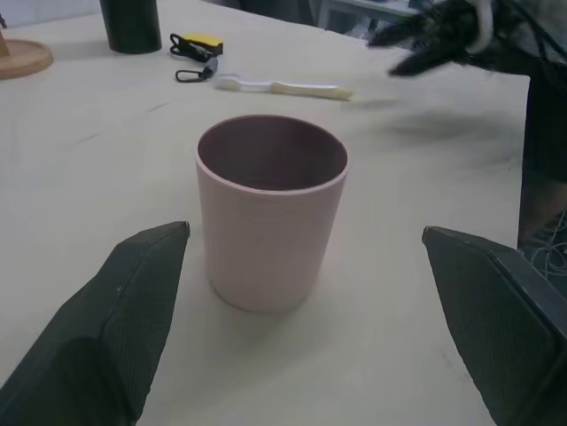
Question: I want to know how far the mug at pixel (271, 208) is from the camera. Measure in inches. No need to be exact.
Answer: 6 inches

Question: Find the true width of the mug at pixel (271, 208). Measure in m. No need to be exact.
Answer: 0.07 meters

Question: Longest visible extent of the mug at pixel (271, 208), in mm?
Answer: 115 millimeters

